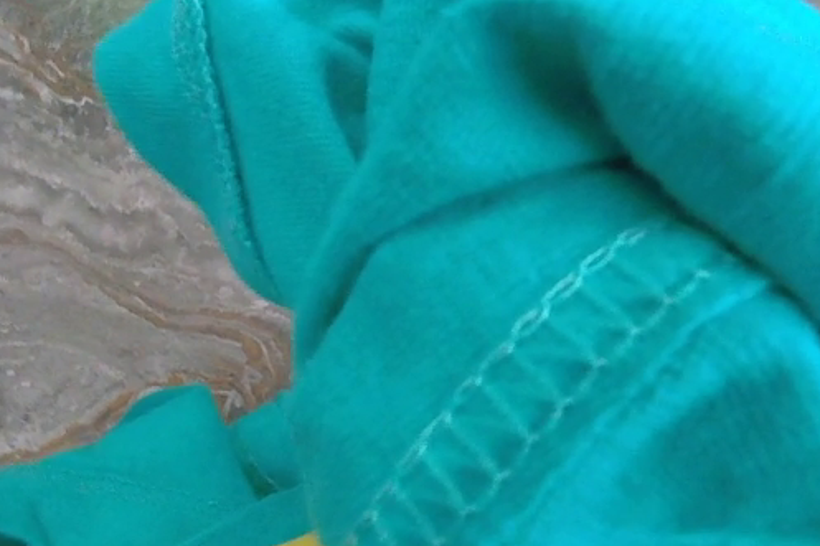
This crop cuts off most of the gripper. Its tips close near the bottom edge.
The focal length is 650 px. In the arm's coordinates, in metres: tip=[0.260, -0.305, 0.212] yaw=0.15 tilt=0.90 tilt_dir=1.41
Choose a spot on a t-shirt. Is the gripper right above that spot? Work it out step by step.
T-shirt: at (621, 297)
Going straight down, the gripper lands at: (505, 524)
Error right in the picture ≈ -0.008 m (measured in the arm's xy plane; from this camera angle, the point appears right of the landing spot)
Error up in the picture ≈ 0.016 m
Picture right, in the arm's axes = (cos(yaw), sin(yaw)) = (cos(0.15), sin(0.15)) = (0.989, 0.149)
Picture up, in the arm's axes = (-sin(yaw), cos(yaw)) = (-0.149, 0.989)
Move = error right × picture right + error up × picture up = -0.008 × (0.989, 0.149) + 0.016 × (-0.149, 0.989) = (-0.010, 0.015) m
New position = tip + move = (0.260, -0.305) + (-0.010, 0.015) = (0.250, -0.290) m
Length of the move = √((-0.010)² + 0.015²) = 0.018 m
Lined up (within 0.02 m)? 0.018 < 0.02, so yes
